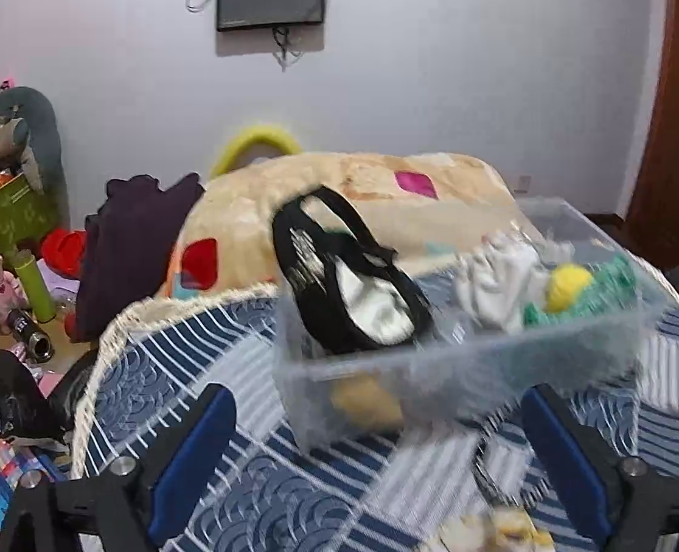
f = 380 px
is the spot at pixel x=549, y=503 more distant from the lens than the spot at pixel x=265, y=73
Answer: No.
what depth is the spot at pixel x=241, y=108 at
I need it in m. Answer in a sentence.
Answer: The distance from the camera to the spot at pixel x=241, y=108 is 1.34 m.
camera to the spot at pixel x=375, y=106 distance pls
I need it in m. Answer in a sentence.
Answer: From the lens, the spot at pixel x=375, y=106 is about 1.43 m away.
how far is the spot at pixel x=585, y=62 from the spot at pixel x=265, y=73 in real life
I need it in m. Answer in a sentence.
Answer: distance from the spot at pixel x=265, y=73 to the spot at pixel x=585, y=62 is roughly 1.57 m
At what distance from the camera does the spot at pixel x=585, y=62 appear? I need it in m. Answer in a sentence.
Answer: From the viewpoint of this photo, the spot at pixel x=585, y=62 is 1.38 m away.
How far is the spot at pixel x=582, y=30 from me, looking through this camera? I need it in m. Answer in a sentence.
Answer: The spot at pixel x=582, y=30 is at a depth of 1.27 m.
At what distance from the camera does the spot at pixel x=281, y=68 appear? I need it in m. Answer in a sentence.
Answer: In camera coordinates, the spot at pixel x=281, y=68 has a depth of 1.28 m.
